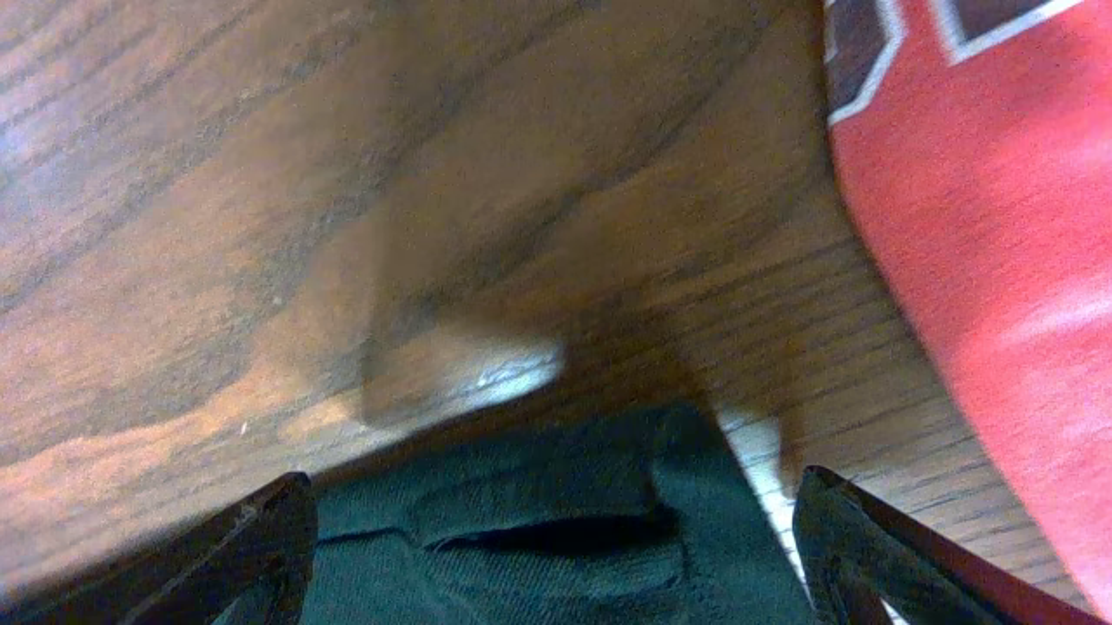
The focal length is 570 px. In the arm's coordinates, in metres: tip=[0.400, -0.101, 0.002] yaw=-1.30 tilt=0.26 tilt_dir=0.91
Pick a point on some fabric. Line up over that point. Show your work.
Fabric: pixel (970, 78)
Spot straight below the gripper: (557, 490)
Error right in the image ≈ 0.053 m
Error up in the image ≈ 0.068 m
Image right, in the arm's axes = (cos(yaw), sin(yaw)) = (cos(-1.30), sin(-1.30)) = (0.267, -0.964)
Image up, in the arm's axes = (-sin(yaw), cos(yaw)) = (0.964, 0.267)
Move = error right × image right + error up × image up = 0.053 × (0.267, -0.964) + 0.068 × (0.964, 0.267) = (0.080, -0.033) m
New position = tip + move = (0.400, -0.101) + (0.080, -0.033) = (0.480, -0.134) m
Length of the move = √(0.080² + (-0.033)²) = 0.087 m
Already lined up (within 0.02 m)? 0.087 ≥ 0.02, so no
